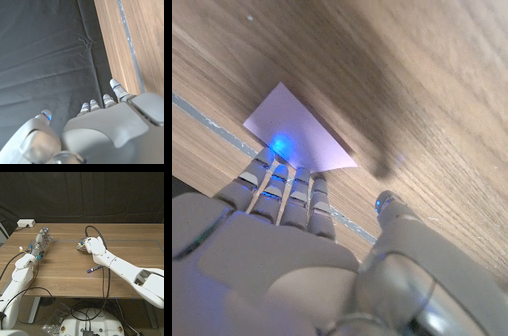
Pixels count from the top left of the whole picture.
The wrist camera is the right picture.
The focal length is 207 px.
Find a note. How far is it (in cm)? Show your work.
Position in the image: (292, 130)
Endpoints: (261, 102), (329, 170)
Apparent size = sqrt((329 - 261)**2 + (170 - 102)**2) = 96 px
Actual size ~ 5.8 cm
Distance from the camera = focal length * actual size / apparent size = 207 * 5.8 / 96 = 12.5 cm
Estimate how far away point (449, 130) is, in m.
0.091
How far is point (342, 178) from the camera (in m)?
0.144
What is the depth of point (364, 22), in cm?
7.4
